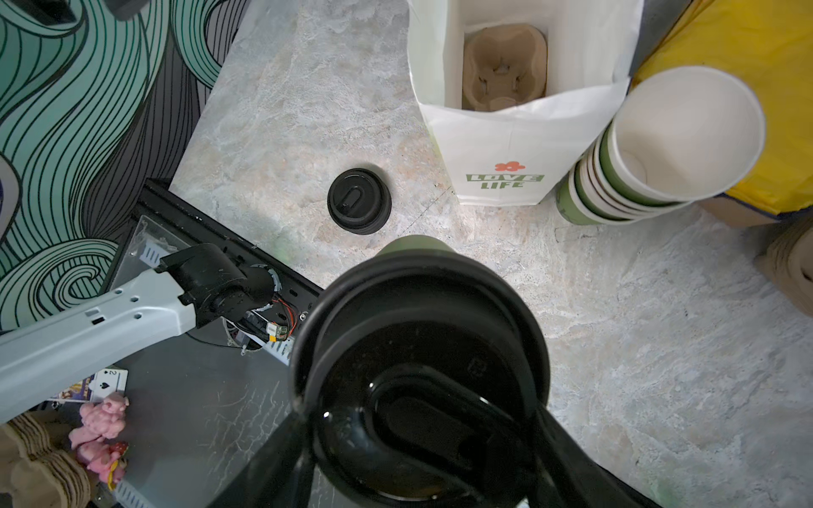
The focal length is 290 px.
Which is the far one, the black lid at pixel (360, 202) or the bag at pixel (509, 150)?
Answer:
The black lid
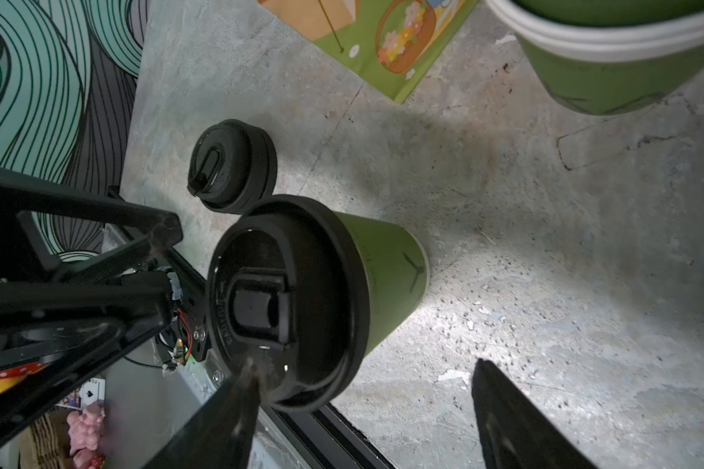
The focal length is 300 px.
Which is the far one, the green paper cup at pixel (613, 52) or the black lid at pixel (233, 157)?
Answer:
The black lid
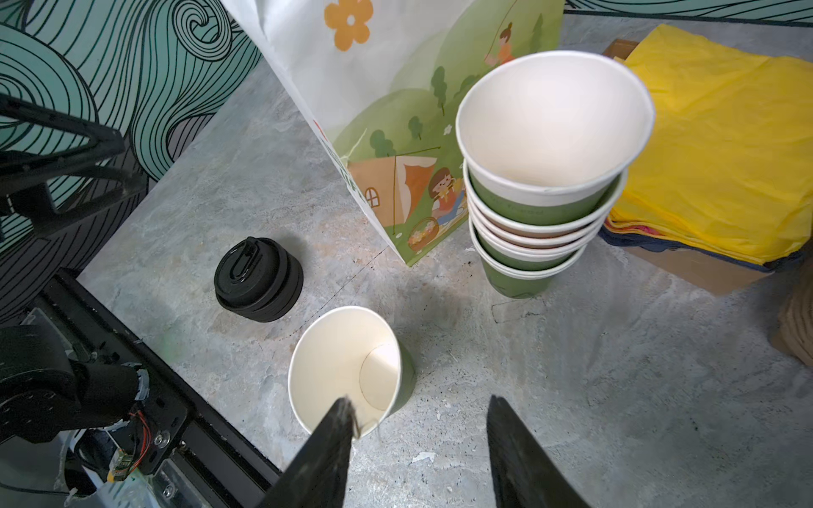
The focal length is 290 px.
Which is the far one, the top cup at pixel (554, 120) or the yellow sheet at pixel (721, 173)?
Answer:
The yellow sheet
